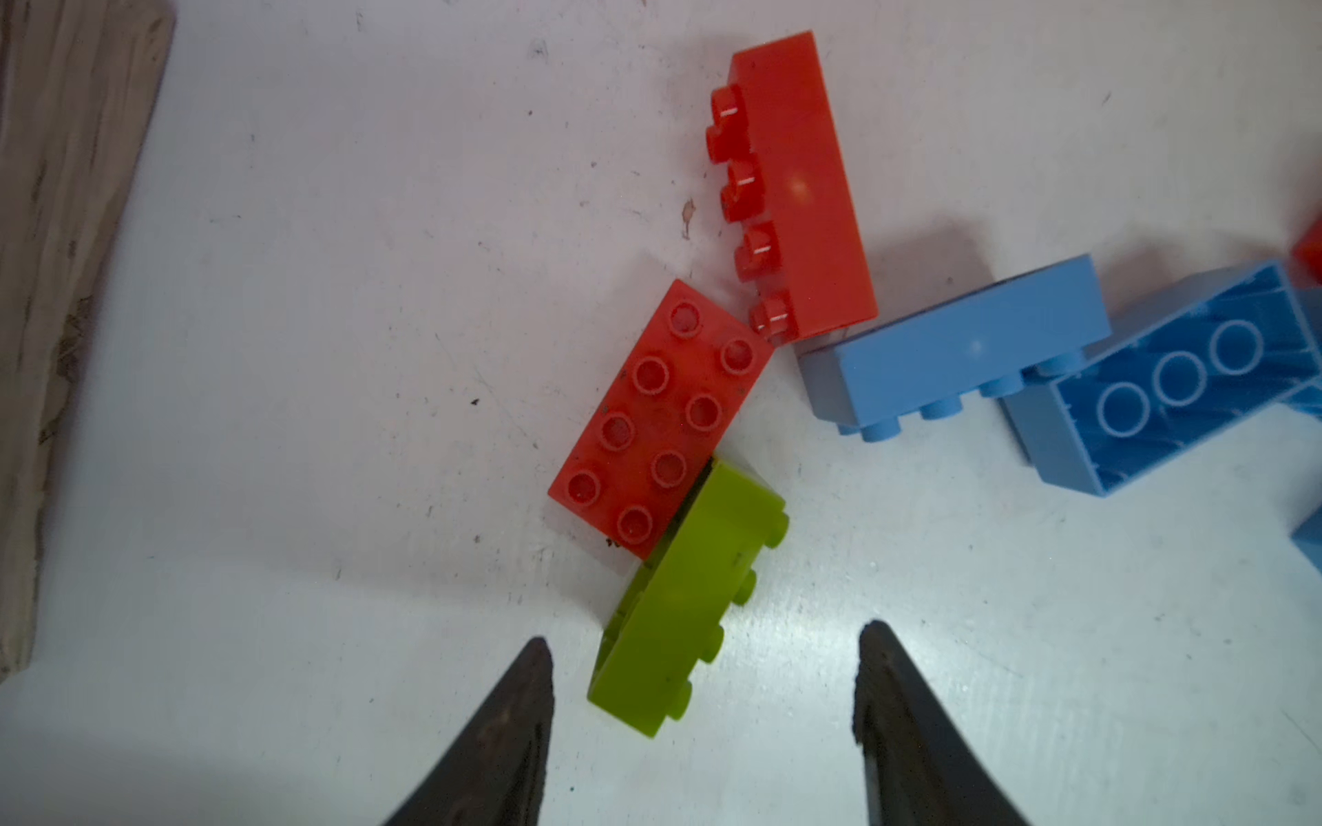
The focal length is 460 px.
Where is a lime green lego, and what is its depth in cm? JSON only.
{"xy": [688, 601], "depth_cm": 11.3}
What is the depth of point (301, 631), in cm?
14.3
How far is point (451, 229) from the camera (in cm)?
13.8
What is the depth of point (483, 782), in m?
0.061
